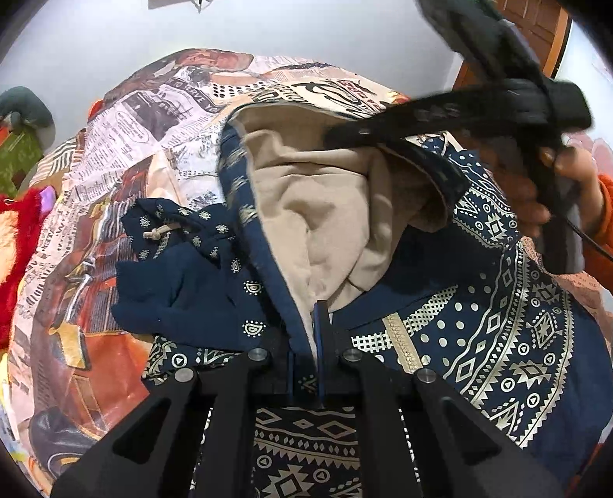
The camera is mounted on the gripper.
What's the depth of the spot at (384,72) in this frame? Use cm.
137.0

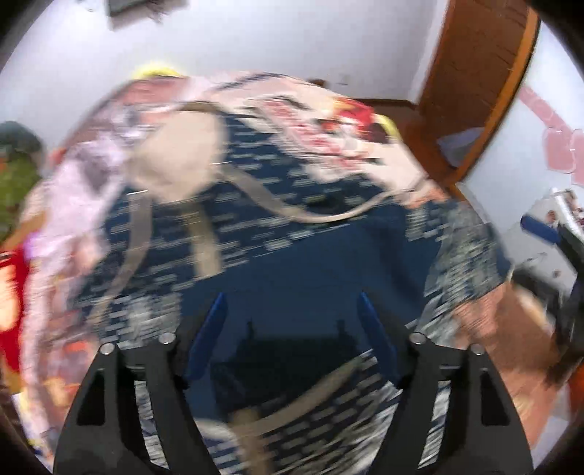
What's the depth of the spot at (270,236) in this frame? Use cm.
23.7

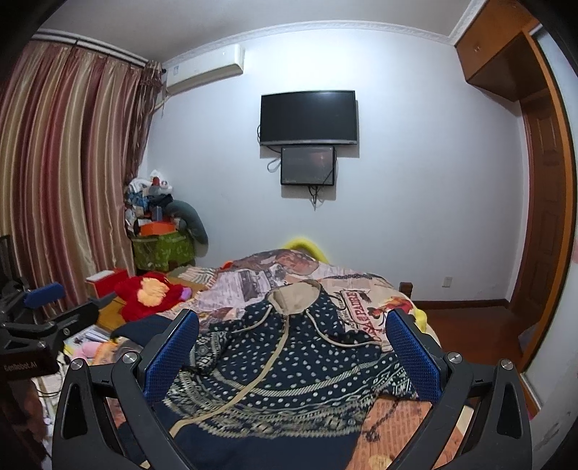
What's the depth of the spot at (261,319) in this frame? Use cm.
58.0

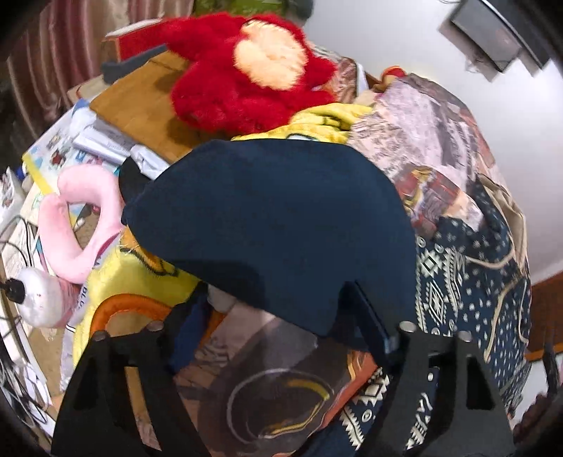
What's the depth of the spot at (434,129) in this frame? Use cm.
34.0

